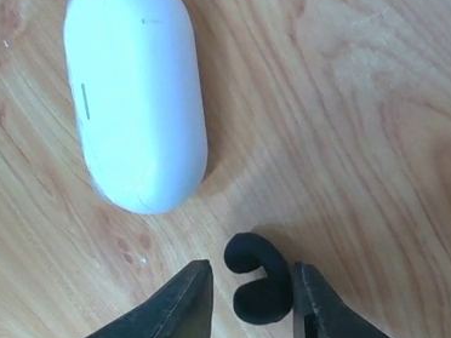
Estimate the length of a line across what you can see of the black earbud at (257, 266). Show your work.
Physical size ≈ 2.7 cm
Edge pixels: (251, 233), (268, 322)
Apparent size = √((268 − 251)² + (322 − 233)²) = 91 px
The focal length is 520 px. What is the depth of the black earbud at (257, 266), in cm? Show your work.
Depth = focal length × physical size ÷ apparent size = 520 × 2.7 ÷ 91 = 15.4 cm
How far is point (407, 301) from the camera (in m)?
0.140
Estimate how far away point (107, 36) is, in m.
0.133
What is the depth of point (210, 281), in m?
0.145
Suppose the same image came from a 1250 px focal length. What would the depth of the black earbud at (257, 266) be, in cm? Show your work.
Depth = focal length × physical size ÷ apparent size = 1250 × 2.7 ÷ 91 = 37.1 cm
